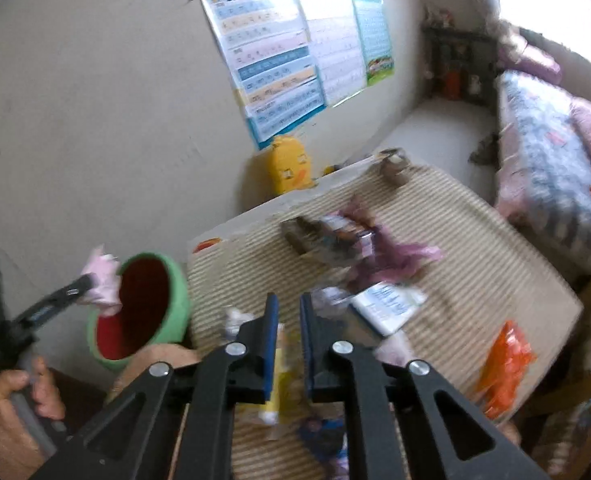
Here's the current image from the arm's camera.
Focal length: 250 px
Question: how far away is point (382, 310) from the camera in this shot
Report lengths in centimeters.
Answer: 21.4 cm.

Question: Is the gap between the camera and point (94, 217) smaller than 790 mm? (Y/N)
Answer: Y

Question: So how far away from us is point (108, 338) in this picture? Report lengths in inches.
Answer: Looks like 14.8 in.

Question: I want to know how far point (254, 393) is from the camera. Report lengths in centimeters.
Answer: I'd estimate 6.4 cm.

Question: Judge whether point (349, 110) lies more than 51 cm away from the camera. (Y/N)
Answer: Y

